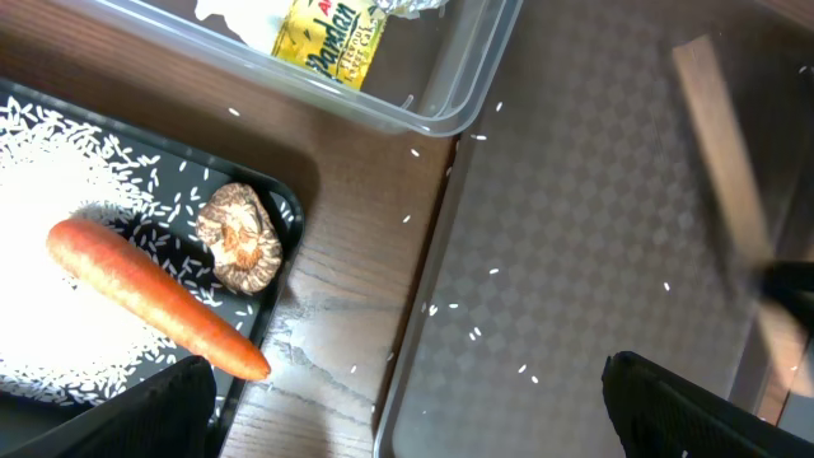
- In gripper-forward terms, how far away is the carrot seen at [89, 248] from the tips? Report lengths in inches. Digits only.
= 4.4
- Relative to my gripper, is the carrot on the left or the right?
= left
- How much left-right adjustment before the fingers are lined up with the black tray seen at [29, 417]? Report lengths in inches. Digits only. Use signs: + is left.
= 8.6
